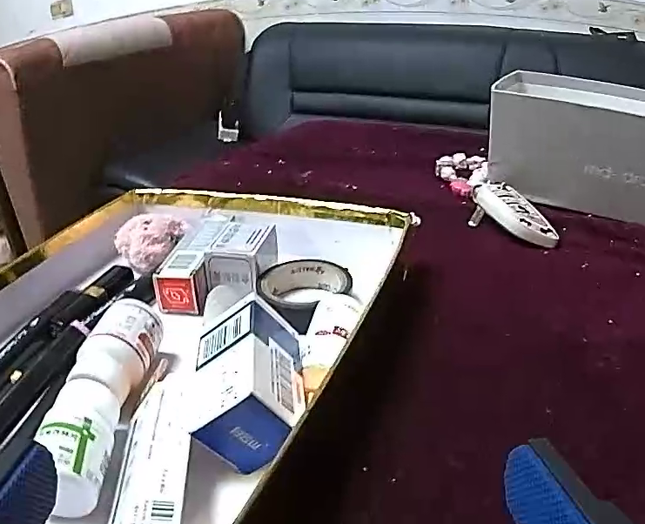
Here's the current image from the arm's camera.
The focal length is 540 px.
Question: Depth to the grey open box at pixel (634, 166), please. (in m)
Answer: Close to 0.40 meters.

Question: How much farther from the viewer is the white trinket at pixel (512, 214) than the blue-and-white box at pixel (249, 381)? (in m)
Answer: Approximately 0.20 meters.

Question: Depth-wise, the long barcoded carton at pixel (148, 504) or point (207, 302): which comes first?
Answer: Closer: the long barcoded carton at pixel (148, 504)

